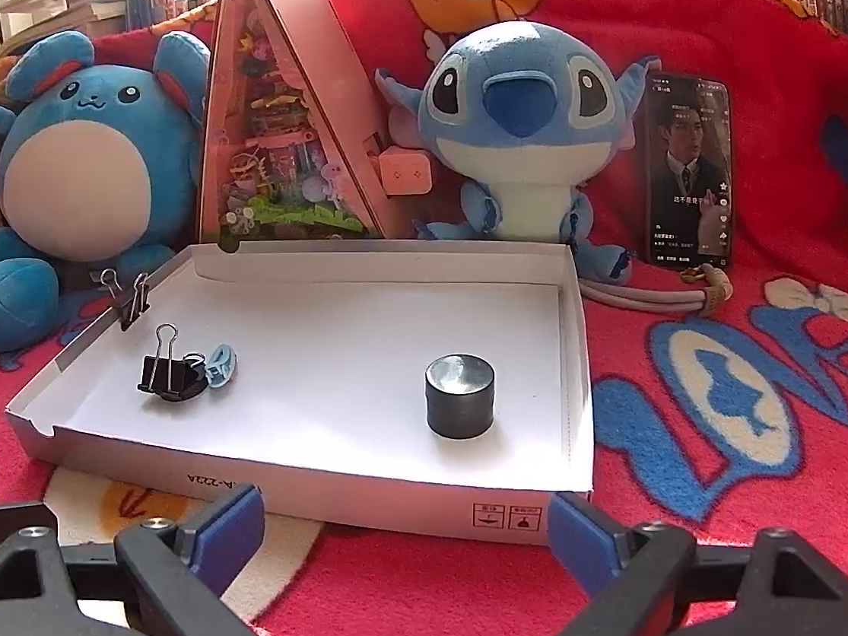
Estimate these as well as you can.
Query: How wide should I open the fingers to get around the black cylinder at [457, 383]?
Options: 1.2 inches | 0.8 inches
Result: 1.2 inches
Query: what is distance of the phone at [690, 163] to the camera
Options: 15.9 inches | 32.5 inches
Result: 15.9 inches
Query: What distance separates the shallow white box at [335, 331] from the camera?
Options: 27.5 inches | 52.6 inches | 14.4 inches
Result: 14.4 inches
